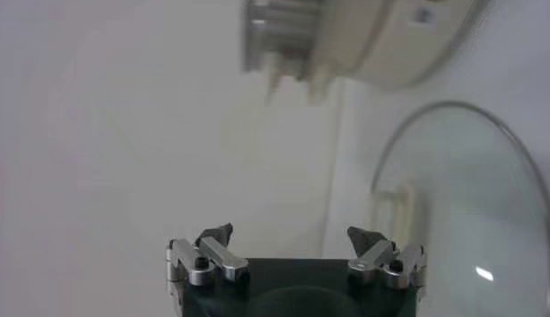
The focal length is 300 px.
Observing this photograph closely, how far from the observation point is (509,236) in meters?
0.23

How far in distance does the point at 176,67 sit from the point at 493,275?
67.0 centimetres

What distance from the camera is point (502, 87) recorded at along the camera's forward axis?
23.7 centimetres

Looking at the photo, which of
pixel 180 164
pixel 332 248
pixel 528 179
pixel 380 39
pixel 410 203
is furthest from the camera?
pixel 180 164

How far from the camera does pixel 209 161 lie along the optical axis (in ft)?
2.26

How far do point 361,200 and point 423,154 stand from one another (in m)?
0.19

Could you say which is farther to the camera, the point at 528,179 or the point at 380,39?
the point at 380,39

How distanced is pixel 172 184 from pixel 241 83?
283mm

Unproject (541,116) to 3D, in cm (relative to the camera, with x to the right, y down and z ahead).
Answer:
(19.0, -3.0, 20.6)

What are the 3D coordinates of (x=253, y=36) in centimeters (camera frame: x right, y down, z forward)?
(-2.0, -11.6, 28.0)

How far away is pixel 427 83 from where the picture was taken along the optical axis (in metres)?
0.34

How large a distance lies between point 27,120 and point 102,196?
8.99 inches

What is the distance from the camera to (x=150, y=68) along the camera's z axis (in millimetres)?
675

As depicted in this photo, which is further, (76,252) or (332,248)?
(76,252)

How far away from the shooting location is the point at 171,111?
0.68 m

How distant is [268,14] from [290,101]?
1.400 ft

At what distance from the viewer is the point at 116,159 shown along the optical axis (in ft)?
2.24

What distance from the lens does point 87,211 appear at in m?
0.69

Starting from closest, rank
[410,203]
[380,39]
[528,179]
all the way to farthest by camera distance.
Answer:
[528,179] → [380,39] → [410,203]

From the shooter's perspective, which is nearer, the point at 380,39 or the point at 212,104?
the point at 380,39

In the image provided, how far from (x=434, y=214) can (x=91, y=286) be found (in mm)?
759

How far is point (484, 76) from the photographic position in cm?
25.5

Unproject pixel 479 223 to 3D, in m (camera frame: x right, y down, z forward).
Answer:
(0.179, 0.056, 0.253)
